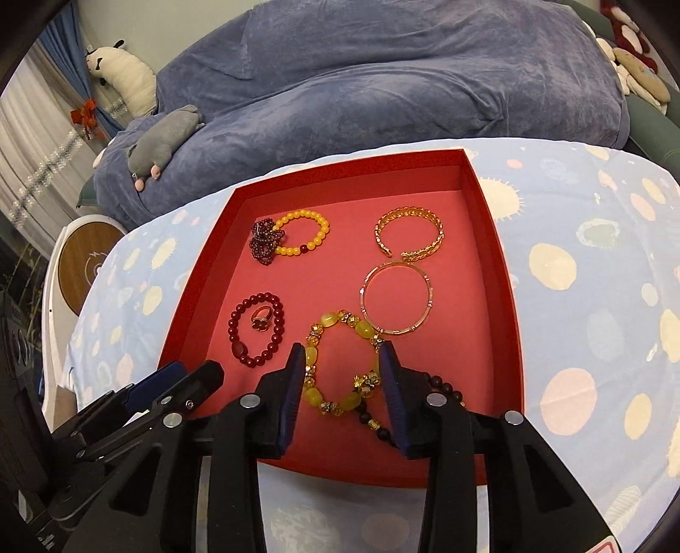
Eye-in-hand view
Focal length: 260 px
What depth would a depth sensor at the camera report for the red tray @ column 503, row 272? Round it. Answer in a sentence.
The red tray @ column 503, row 272 lies at roughly 13 cm from the camera.
Report the depth value at the point at column 436, row 306. Round it. Answer in a sentence.
The camera sees the point at column 436, row 306 at a depth of 18 cm.
Could you estimate how far the gold cuff @ column 433, row 230 is from the camera? Round it. Answer in a sentence.
The depth of the gold cuff @ column 433, row 230 is 21 cm.
Between the gold cuff @ column 433, row 230 and the point at column 267, row 394, how far is it? Round it. Answer in a sentence.
Measured in 3D, the distance from the point at column 267, row 394 to the gold cuff @ column 433, row 230 is 19 cm.
Does the point at column 119, row 254 lie farther from the camera than the point at column 137, row 367? Return a boolean.
true
